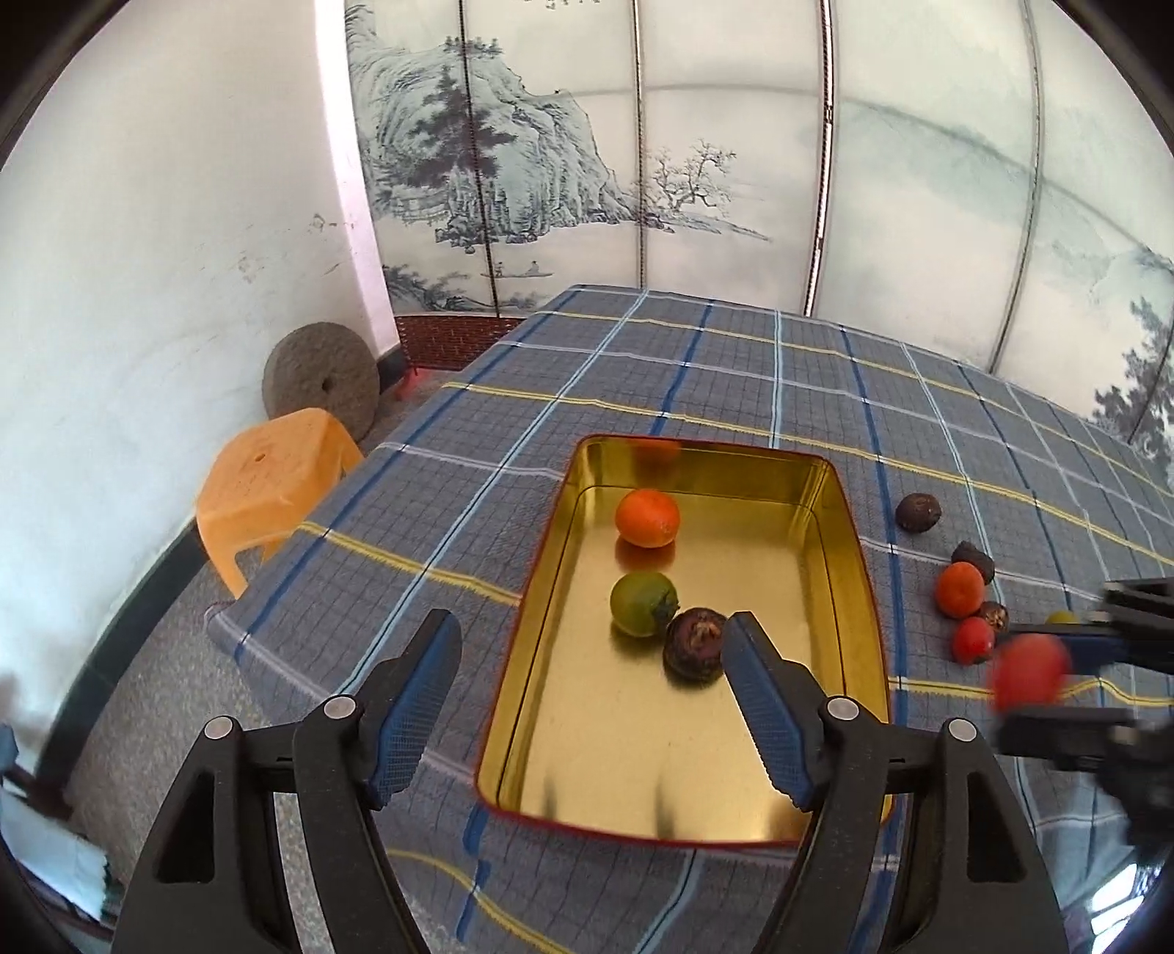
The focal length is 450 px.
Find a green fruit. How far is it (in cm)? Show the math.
Pixel: (643, 602)
Edge pixels: (610, 605), (679, 605)
Span in pixels = 679 - 610 = 69 px
True span ≈ 3.7 cm
Distance from the camera = focal length · true span / span in pixels = 450 · 3.7 / 69 = 24.1 cm
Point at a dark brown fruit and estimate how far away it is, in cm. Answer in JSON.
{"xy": [695, 644], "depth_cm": 21.4}
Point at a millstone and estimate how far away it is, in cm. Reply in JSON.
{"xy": [321, 379], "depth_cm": 130.6}
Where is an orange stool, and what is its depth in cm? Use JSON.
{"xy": [272, 485], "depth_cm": 61.8}
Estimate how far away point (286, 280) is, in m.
1.141
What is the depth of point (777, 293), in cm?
90.0
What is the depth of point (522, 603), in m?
0.210
